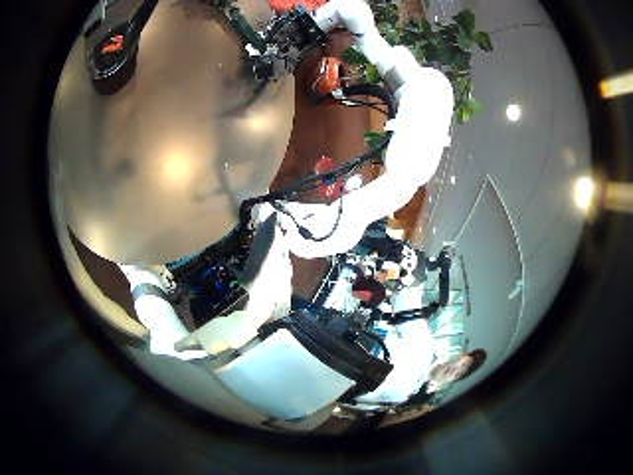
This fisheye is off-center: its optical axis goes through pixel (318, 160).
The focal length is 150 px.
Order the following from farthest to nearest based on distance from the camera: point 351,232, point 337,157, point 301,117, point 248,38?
point 337,157 → point 301,117 → point 248,38 → point 351,232

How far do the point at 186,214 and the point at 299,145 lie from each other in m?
1.702

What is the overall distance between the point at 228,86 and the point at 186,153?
0.208 m

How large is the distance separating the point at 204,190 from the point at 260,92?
0.336 m

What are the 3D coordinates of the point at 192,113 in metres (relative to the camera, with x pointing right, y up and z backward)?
(-0.291, 0.109, -0.270)

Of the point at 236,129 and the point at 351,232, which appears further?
the point at 236,129

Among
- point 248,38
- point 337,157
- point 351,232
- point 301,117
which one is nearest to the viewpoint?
point 351,232

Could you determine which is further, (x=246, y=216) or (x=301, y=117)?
(x=301, y=117)

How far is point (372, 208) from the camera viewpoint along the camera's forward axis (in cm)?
28.9

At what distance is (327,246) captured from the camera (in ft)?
1.011

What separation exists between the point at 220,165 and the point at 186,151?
0.304ft

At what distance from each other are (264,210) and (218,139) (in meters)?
0.264

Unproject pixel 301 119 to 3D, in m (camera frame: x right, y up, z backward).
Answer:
(-0.232, 0.546, -1.945)

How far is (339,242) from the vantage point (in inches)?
11.92

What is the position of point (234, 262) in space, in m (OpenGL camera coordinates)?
(-0.230, -0.276, -0.321)

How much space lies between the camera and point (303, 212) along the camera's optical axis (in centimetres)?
40.4

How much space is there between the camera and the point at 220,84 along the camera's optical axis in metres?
0.320

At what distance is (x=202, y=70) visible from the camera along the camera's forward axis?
27.1 centimetres

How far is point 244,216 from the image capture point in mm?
381

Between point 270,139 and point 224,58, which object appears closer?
point 224,58

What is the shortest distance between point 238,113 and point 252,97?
0.241ft

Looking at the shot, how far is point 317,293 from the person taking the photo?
254.7 cm

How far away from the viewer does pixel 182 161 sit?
25.6cm
